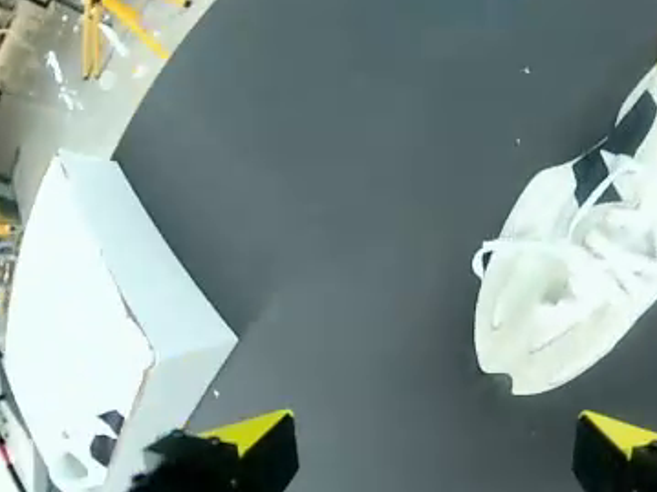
> For this image, determine the depth of the shoe at pixel 626,220. I need it in inches.
5.9
> Which sits further from the lens, the point at 542,364 or the point at 566,481?
point at 566,481
> Looking at this photo, what's the depth of the point at 335,247? I need it in inches.
12.0
